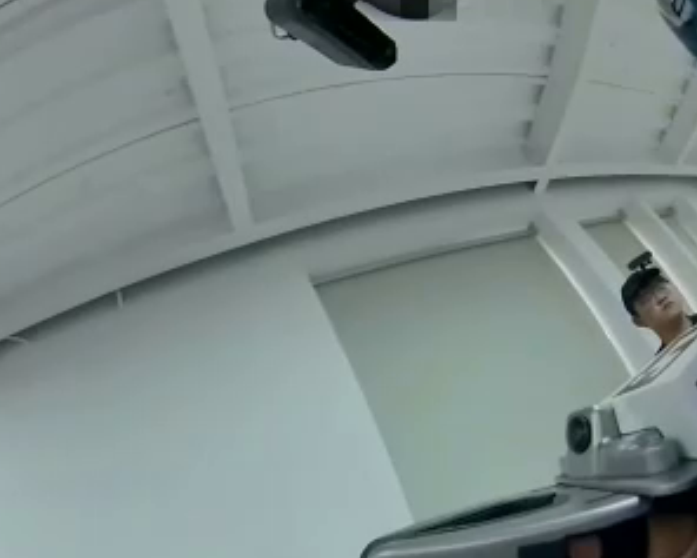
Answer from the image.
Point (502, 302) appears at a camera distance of 203 centimetres.
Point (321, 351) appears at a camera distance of 147 centimetres.
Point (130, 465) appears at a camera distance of 105 centimetres.
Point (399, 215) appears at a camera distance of 208 centimetres.
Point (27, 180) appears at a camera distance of 117 centimetres.
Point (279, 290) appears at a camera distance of 168 centimetres.
